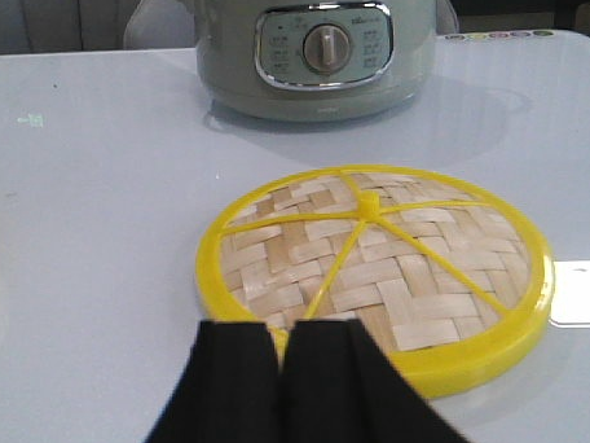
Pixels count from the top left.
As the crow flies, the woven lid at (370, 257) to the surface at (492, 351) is 0.08 metres.
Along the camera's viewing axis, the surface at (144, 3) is 0.92 metres out.
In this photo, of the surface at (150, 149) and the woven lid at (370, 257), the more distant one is the surface at (150, 149).
